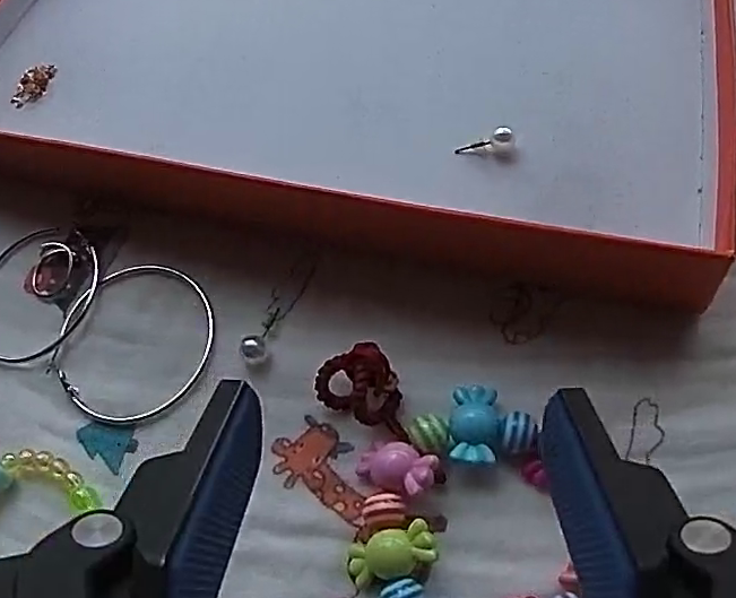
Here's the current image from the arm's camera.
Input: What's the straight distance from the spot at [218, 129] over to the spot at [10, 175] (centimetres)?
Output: Straight line: 8.2 centimetres.
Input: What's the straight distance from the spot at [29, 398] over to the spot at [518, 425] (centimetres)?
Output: Straight line: 13.5 centimetres.
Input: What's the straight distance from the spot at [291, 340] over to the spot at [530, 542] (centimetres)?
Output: Straight line: 8.0 centimetres.
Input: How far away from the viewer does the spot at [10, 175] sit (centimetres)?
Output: 22.7 centimetres, roughly.
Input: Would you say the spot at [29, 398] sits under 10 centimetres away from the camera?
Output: no
